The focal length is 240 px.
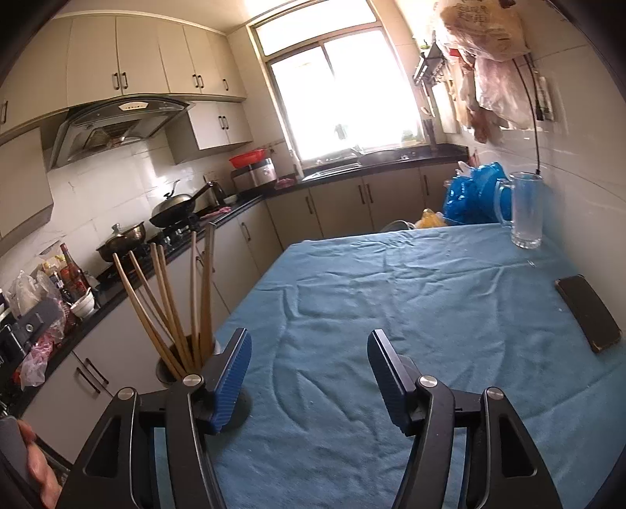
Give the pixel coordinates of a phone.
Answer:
(587, 313)

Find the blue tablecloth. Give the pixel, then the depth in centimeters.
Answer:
[430,297], 34.3 centimeters

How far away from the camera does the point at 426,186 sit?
1.280m

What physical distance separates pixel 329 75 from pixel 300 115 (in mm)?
471

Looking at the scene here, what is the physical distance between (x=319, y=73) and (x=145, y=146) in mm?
1543

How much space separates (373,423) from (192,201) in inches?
53.78

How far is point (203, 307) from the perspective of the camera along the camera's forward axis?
0.760ft

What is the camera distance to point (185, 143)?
1405mm

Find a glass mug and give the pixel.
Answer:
(524, 211)

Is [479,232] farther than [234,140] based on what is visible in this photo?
No

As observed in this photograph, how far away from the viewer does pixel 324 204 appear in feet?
5.159

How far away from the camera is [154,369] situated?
0.793 meters

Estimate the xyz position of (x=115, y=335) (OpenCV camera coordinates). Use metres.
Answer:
(-0.720, 0.242, 0.657)

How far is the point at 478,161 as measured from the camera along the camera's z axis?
938 millimetres

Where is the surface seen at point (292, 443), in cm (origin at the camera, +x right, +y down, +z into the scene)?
(-1.7, 18.1, 20.5)

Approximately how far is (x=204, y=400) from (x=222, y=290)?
1259mm

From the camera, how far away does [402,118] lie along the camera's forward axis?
1.577 metres

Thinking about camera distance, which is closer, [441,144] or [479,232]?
[479,232]

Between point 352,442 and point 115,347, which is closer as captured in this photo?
point 352,442

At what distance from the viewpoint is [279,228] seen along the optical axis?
178.5 centimetres
